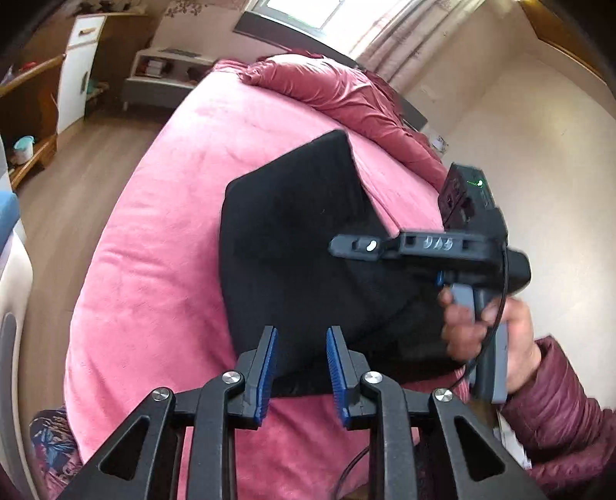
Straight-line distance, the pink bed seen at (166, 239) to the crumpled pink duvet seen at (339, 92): 1.106 meters.
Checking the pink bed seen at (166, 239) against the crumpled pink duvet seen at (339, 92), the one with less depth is the pink bed.
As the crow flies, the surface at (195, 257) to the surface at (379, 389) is 0.225 meters.
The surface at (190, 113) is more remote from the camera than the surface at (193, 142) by 0.062 meters.
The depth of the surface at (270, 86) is 0.803 meters.
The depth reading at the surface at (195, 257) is 0.238 meters.
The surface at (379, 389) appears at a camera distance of 0.071 meters.
